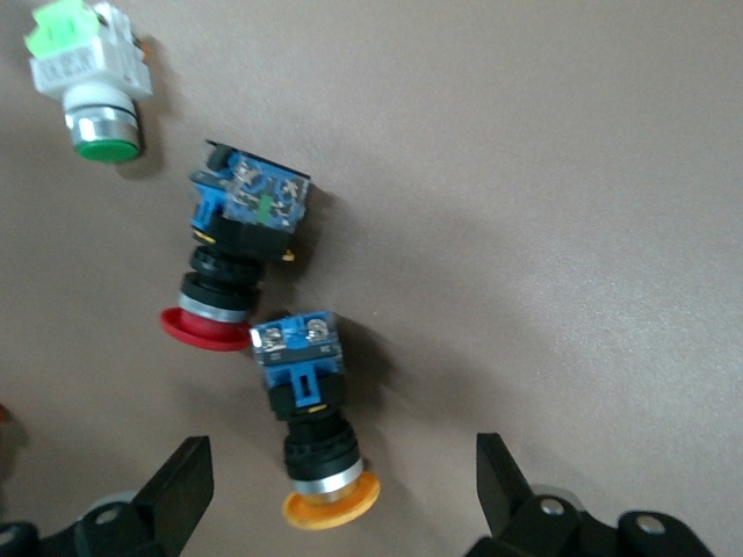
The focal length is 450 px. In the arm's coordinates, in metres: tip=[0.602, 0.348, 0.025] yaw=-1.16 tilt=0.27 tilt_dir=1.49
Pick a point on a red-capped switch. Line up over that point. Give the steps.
Red-capped switch: pixel (231, 250)
Spot straight below the gripper: (347, 440)
Error right in the picture: about -0.041 m
Error up in the picture: about 0.072 m
Picture right, in the arm's axes = (cos(yaw), sin(yaw)) = (cos(-1.16), sin(-1.16)) = (0.399, -0.917)
Picture up, in the arm's axes = (-sin(yaw), cos(yaw)) = (0.917, 0.399)
Move = error right * picture right + error up * picture up = -0.041 * (0.399, -0.917) + 0.072 * (0.917, 0.399) = (0.050, 0.066) m
Target = tip + move = (0.602, 0.348) + (0.050, 0.066) = (0.652, 0.414) m
Length of the move = sqrt(0.050^2 + 0.066^2) = 0.083 m
Lined up before the move (within 0.02 m)? 0.083 >= 0.02, so no
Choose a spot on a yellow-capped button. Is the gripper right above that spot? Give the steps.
Yellow-capped button: pixel (310, 434)
Spot straight below the gripper: (347, 440)
Error right in the picture: about -0.011 m
Error up in the picture: about 0.004 m
Picture right, in the arm's axes = (cos(yaw), sin(yaw)) = (cos(-1.16), sin(-1.16)) = (0.399, -0.917)
Picture up, in the arm's axes = (-sin(yaw), cos(yaw)) = (0.917, 0.399)
Move = error right * picture right + error up * picture up = -0.011 * (0.399, -0.917) + 0.004 * (0.917, 0.399) = (-0.001, 0.012) m
Target = tip + move = (0.602, 0.348) + (-0.001, 0.012) = (0.601, 0.360) m
Length of the move = sqrt((-0.001)^2 + 0.012^2) = 0.012 m
Lined up (within 0.02 m)? 0.012 < 0.02, so yes
